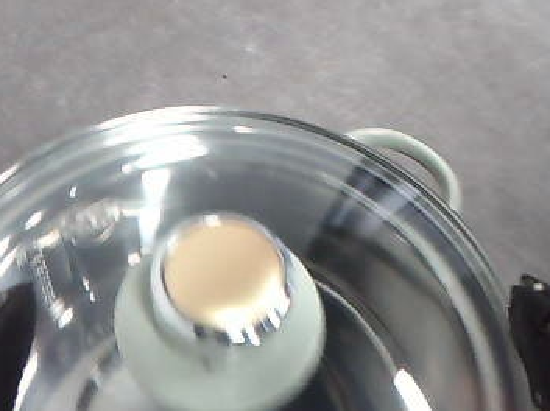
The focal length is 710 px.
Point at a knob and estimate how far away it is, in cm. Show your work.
Location: (217, 313)
Endpoints: (151, 256), (294, 398)
Span in the image = √((294 − 151)² + (398 − 256)²) = 202 px
Physical span ≈ 6.7 cm
Distance from the camera = focal length × physical span ÷ span in the image = 710 × 6.7 ÷ 202 = 23.5 cm
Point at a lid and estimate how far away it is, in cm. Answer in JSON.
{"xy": [390, 251], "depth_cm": 33.6}
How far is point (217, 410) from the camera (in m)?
0.231
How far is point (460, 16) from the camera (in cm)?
63.7
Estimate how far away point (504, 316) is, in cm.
30.0
